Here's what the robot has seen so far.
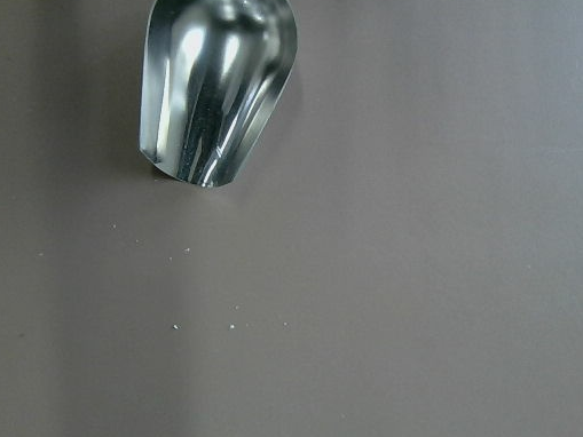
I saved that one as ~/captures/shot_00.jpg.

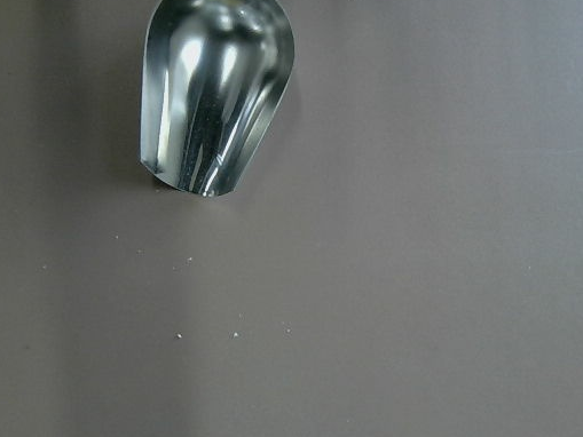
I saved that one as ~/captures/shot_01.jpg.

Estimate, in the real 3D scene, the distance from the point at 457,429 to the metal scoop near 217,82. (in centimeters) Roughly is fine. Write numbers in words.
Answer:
Thirty centimetres
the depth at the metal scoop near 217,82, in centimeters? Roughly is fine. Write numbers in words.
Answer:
Thirty-six centimetres
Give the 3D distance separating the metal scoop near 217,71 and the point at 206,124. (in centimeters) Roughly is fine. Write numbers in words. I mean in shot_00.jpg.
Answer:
Four centimetres
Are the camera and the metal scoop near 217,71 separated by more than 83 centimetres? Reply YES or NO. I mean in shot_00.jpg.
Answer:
NO
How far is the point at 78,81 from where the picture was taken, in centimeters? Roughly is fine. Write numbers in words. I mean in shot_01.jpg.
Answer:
Thirty-eight centimetres
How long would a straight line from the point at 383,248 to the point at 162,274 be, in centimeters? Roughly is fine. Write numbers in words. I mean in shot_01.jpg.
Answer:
Sixteen centimetres
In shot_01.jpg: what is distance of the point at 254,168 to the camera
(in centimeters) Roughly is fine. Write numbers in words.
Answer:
Thirty-nine centimetres
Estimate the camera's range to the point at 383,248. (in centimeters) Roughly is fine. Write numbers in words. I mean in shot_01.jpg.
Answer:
Thirty-nine centimetres
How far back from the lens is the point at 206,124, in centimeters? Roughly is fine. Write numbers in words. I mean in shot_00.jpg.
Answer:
Thirty-six centimetres
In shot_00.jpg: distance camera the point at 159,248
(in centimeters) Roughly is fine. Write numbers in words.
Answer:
Thirty-eight centimetres
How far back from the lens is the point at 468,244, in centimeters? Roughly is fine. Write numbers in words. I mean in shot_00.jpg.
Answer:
Thirty-nine centimetres
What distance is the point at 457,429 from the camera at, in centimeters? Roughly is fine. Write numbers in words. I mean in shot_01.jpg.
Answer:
Thirty-nine centimetres
